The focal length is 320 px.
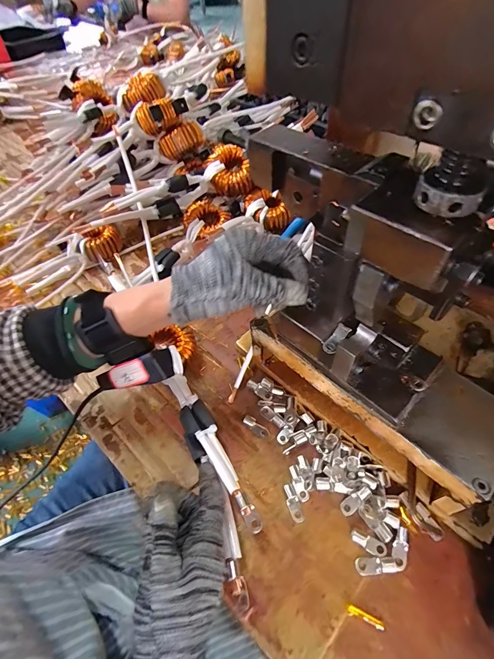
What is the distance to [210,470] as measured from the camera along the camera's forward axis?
0.993 ft

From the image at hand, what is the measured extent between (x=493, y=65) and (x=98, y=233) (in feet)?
1.724

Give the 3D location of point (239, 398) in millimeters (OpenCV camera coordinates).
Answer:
(-9, 82, 383)

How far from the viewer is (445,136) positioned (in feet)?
0.440

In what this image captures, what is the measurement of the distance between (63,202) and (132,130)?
6.35 inches

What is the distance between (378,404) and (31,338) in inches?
11.90

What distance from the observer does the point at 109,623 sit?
1.019 ft

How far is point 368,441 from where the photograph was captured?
0.330 m

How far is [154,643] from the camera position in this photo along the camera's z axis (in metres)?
0.208

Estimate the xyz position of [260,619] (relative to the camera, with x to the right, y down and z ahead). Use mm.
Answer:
(11, 236, 264)

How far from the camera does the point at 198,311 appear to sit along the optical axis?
0.885ft

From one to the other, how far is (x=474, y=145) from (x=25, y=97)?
1172mm

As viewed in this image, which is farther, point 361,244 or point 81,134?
point 81,134

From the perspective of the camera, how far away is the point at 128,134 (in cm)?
51.6

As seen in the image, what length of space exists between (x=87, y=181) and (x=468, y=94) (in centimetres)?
52.6

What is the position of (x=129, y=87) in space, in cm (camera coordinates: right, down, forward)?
(-19.6, -40.4, 54.2)

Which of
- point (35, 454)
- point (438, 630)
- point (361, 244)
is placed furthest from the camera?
point (35, 454)

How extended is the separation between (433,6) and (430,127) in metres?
0.038

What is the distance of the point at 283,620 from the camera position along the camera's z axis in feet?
0.862

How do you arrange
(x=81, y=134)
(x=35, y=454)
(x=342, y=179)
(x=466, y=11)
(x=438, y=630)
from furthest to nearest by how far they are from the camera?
(x=35, y=454)
(x=81, y=134)
(x=438, y=630)
(x=342, y=179)
(x=466, y=11)

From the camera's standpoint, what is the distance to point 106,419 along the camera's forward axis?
37.5 cm

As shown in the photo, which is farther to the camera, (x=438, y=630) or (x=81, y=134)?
(x=81, y=134)

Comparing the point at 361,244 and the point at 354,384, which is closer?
the point at 361,244
